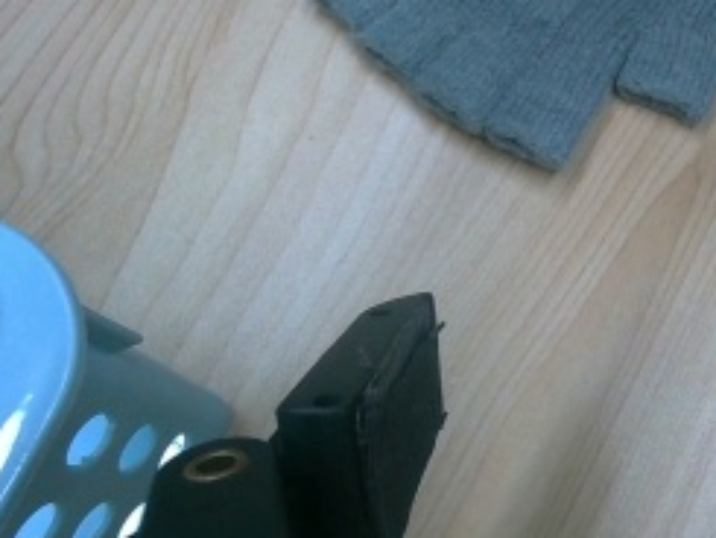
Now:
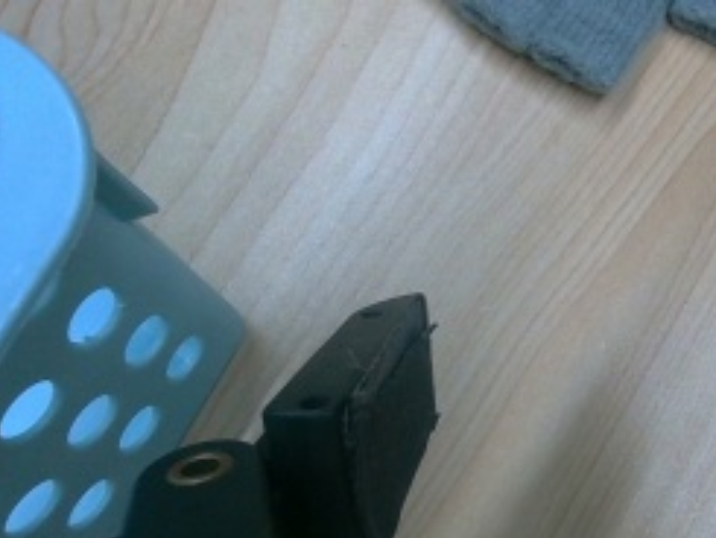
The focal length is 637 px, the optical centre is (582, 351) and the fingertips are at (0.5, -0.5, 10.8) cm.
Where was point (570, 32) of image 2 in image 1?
[522, 114]
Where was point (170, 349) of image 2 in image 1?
[160, 450]
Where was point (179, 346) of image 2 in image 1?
[168, 446]
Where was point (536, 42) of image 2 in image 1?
[489, 125]
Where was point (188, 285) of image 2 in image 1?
[173, 388]
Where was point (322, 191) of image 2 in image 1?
[297, 277]
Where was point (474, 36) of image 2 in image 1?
[433, 120]
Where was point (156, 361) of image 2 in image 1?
[147, 463]
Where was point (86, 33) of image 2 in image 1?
[69, 142]
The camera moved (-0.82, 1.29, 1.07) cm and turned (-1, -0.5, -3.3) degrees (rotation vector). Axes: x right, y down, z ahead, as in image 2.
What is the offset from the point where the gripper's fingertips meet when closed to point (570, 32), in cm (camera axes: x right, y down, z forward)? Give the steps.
In image 1: (522, 114)
Lens distortion: small
Without the rotation = (522, 114) rotated by (1, 0.5, 3.3) degrees = (541, 99)
Parallax in y = 99 − 32 = 67 px
Pixels from centre = 99 − 351 = -252 px
Depth = (focal length × move down − pixels from centre × move ahead) / parallax = (637 × 1.29 − (-252) × 1.07) / 67 = (821.73 − (-269.64)) / 67 = 1091.37 / 67 = 16.3 cm
Right of the camera = (x − centre x) × depth / focal length = (570 − 582) × 16.3 / 637 = -0.3 cm
Down from the camera = (y − centre y) × depth / focal length = (32 − 351) × 16.3 / 637 = -8.2 cm
Offset = (right, down, depth) − fingertips = (-0.3, -8.2, 16.3) − (0.5, -0.5, 10.8) = (-0.8, -7.7, 5.5) cm
Is that point where the fingertips would close? no
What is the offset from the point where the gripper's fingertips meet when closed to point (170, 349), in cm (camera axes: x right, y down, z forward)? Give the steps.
In image 1: (160, 450)
Lens distortion: small
Without the rotation = (160, 450) rotated by (1, 0.5, 3.3) degrees = (164, 414)
Parallax in y = 414 − 349 = 65 px
Pixels from centre = 414 − 351 = 63 px
Depth = (focal length × move down − pixels from centre × move ahead) / parallax = (637 × 1.29 − 63 × 1.07) / 65 = (821.73 − 67.41) / 65 = 754.32 / 65 = 11.6 cm
Right of the camera = (x − centre x) × depth / focal length = (170 − 582) × 11.6 / 637 = -7.5 cm
Down from the camera = (y − centre y) × depth / focal length = (349 − 351) × 11.6 / 637 = 0.0 cm
Offset = (right, down, depth) − fingertips = (-7.5, 0.0, 11.6) − (0.5, -0.5, 10.8) = (-8.0, 0.5, 0.8) cm
Is that point where the fingertips would close? no
